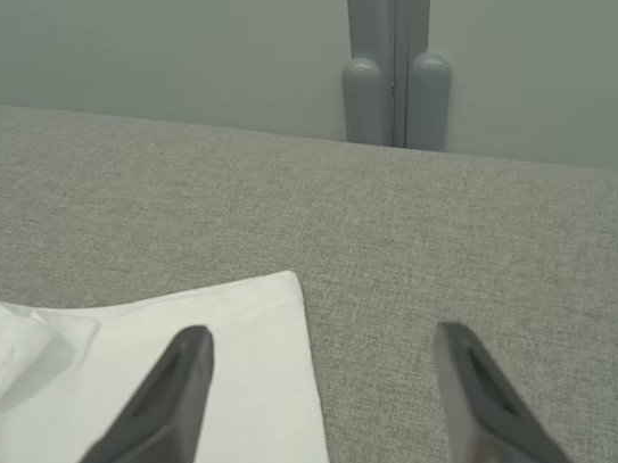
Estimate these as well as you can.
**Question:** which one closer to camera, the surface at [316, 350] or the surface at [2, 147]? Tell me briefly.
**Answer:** Closer: the surface at [316, 350]

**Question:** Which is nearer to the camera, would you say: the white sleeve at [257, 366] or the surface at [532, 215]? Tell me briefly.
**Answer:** The white sleeve at [257, 366], by the look of it.

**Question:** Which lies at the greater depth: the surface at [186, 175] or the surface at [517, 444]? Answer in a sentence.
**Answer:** That's the surface at [186, 175].

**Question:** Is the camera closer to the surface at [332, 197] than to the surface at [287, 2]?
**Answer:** yes

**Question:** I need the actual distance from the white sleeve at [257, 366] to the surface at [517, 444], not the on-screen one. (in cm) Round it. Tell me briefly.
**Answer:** About 11cm apart.

